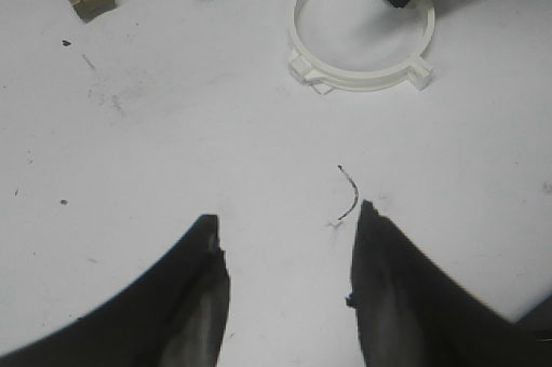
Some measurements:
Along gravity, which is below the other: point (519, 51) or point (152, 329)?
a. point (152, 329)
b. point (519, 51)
b.

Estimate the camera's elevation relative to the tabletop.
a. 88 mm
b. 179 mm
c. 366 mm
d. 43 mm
c.

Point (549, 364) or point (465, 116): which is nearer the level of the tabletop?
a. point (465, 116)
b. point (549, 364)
a.

